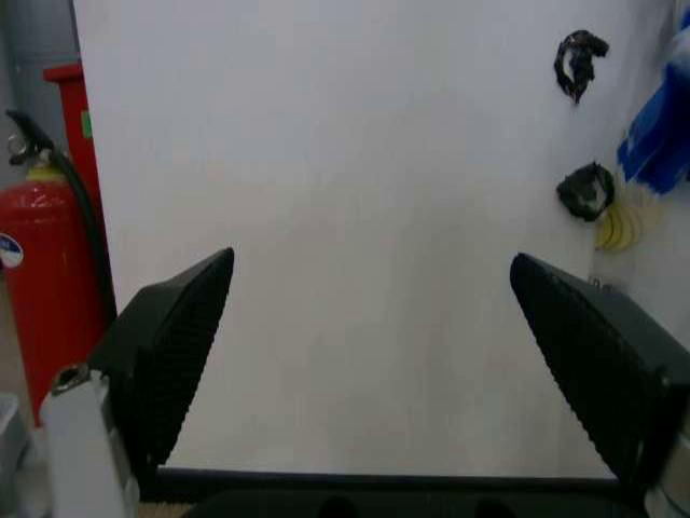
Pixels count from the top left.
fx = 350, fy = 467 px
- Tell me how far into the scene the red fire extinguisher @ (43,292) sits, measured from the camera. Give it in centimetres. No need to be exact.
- 53 cm
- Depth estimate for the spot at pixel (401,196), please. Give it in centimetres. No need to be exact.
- 50 cm
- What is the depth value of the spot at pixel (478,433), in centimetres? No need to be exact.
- 55 cm
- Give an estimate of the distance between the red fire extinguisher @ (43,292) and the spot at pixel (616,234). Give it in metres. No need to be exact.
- 0.82 m
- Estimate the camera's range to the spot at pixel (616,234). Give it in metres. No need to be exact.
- 0.47 m
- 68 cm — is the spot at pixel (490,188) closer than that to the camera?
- yes
